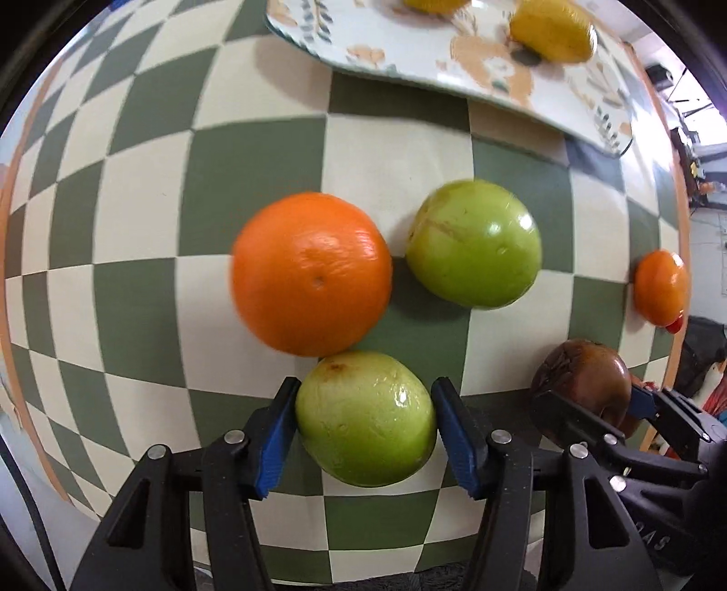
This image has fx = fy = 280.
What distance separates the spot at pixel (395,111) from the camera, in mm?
120 millimetres
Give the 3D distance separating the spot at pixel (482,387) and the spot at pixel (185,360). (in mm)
166 millimetres
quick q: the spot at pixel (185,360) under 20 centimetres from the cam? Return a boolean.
true
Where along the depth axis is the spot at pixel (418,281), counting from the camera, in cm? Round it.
13 centimetres
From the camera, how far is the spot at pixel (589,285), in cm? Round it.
14 centimetres
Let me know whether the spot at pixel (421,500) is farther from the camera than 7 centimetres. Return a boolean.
true
